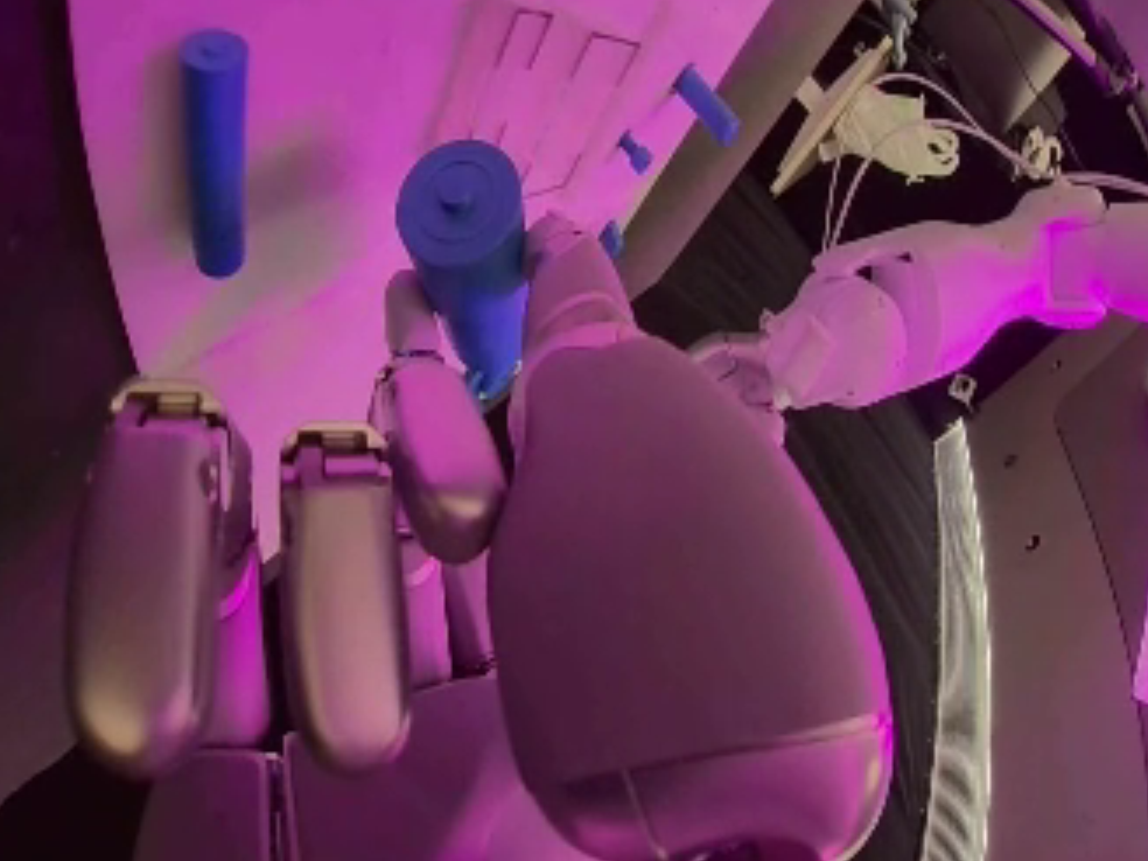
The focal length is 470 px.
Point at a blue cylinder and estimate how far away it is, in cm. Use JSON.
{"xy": [218, 64], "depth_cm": 7.0}
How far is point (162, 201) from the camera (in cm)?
9.2
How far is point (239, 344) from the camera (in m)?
0.150
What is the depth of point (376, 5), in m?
0.100
